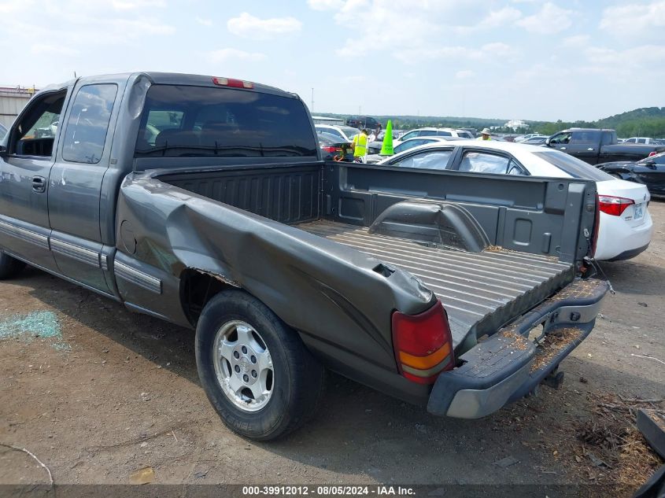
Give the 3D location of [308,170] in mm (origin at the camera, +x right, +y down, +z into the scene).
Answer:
(-233, -753, 5148)

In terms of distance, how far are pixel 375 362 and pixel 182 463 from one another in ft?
4.12

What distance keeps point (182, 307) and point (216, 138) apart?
1660 millimetres

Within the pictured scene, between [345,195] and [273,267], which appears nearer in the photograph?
[273,267]

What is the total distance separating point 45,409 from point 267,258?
6.21ft

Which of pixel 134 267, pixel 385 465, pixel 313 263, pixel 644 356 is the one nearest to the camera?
pixel 313 263

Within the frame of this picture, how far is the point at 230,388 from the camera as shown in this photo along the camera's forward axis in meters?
3.15

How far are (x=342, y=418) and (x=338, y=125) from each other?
22.7 metres

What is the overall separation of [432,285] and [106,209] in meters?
2.22

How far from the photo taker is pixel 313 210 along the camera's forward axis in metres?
5.33

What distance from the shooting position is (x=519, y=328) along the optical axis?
2.91m

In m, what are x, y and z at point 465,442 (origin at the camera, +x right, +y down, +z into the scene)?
(0.79, 1.15, 3.19)

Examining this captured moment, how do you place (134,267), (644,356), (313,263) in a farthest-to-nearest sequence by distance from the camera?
(644,356)
(134,267)
(313,263)

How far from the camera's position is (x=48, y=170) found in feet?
14.0

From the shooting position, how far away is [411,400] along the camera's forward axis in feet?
8.10

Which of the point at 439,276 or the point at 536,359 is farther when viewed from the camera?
the point at 439,276

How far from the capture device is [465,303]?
118 inches

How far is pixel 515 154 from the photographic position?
271 inches

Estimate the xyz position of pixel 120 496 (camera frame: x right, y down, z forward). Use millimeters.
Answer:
(-1035, 1208, 2621)

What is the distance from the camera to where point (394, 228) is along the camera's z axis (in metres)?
4.71

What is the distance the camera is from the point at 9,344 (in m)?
4.19

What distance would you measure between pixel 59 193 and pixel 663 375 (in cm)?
485

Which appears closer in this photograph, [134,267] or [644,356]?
[134,267]
